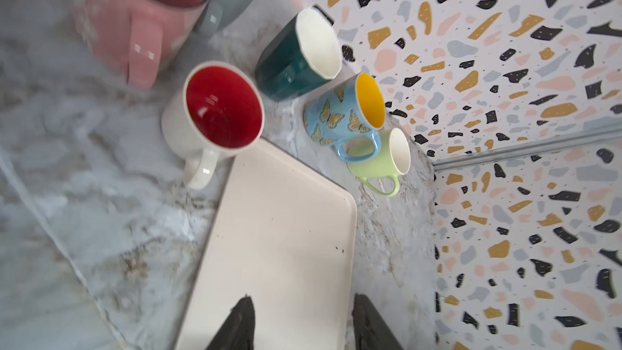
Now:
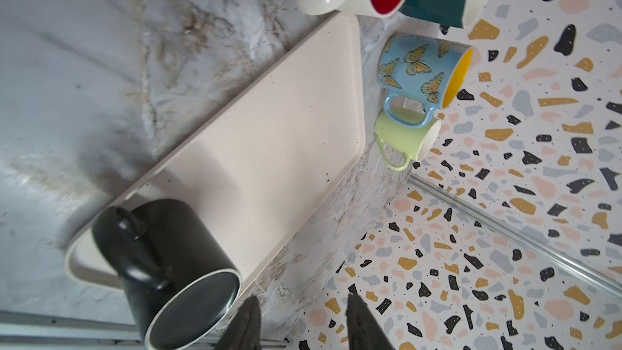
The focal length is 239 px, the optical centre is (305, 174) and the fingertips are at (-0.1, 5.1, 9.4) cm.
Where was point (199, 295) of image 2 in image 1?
out of view
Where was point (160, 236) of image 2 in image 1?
out of view
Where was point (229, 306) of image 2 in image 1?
out of view
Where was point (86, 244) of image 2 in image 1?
out of view
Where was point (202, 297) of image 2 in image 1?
out of view
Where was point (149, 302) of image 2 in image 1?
out of view
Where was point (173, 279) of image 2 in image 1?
out of view
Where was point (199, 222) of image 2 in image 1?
out of view
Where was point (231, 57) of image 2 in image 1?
[174, 255]
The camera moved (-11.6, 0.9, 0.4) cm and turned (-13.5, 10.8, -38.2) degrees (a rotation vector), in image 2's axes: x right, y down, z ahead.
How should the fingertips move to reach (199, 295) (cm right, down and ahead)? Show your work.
Same point in image 1: out of view, so can't triangulate
Estimated depth ≈ 19.1 cm
Right of the camera ≈ -8.4 cm
Down from the camera ≈ 9.0 cm
Offset = (right, down, depth) − fingertips = (-8.4, 9.0, 19.1) − (-0.1, 5.1, 9.4) = (-8.3, 3.9, 9.7) cm
Between the fingers? no
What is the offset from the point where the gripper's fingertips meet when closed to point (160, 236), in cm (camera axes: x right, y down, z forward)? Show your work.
Same point in image 1: out of view, so can't triangulate
Estimated depth ≈ 19.6 cm
Right of the camera ≈ -11.9 cm
Down from the camera ≈ 4.7 cm
Offset = (right, down, depth) − fingertips = (-11.9, 4.7, 19.6) − (-0.1, 5.1, 9.4) = (-11.8, -0.4, 10.2) cm
Between the fingers? no
